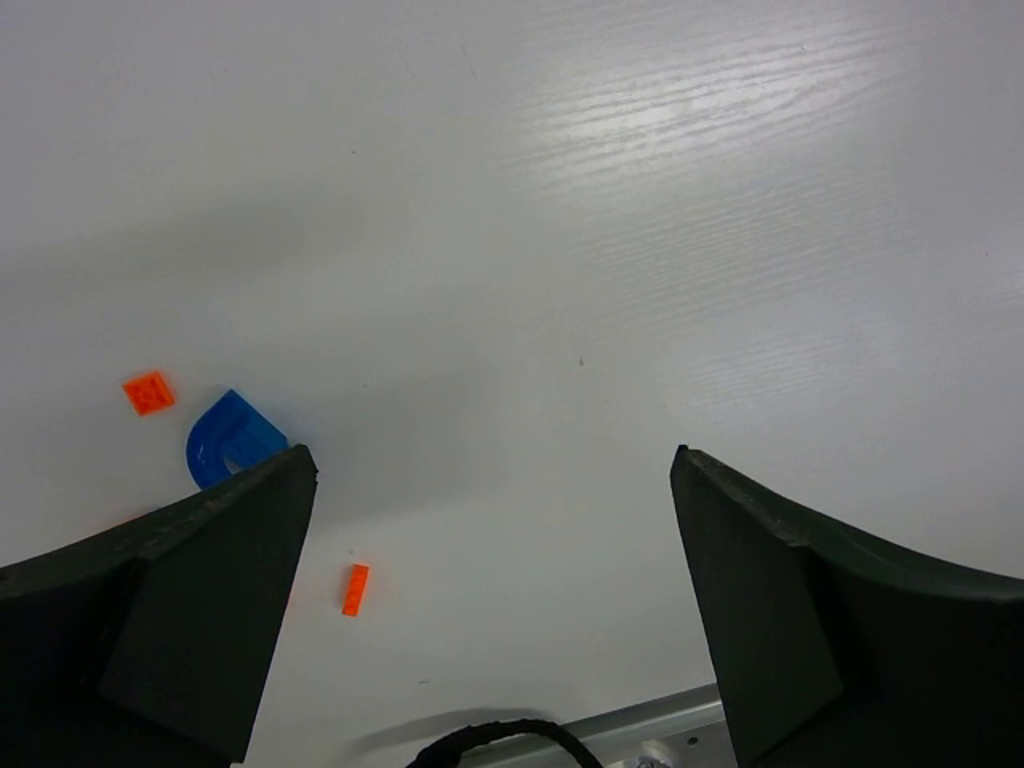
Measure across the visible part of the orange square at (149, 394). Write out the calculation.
True size: about 1.7 cm
Opposite edges: (140, 376), (157, 410)
Size in pixels = sqrt((157 - 140)^2 + (410 - 376)^2) = 38 px
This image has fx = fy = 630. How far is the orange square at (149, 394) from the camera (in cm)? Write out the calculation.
Distance from the camera = focal length * true size / size in pixels = 630 * 1.7 / 38 = 28.2 cm
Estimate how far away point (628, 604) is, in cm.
33.3
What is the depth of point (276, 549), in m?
0.127
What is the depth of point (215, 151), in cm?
24.9
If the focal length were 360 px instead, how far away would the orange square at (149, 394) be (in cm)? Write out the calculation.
Distance from the camera = focal length * true size / size in pixels = 360 * 1.7 / 38 = 16.1 cm
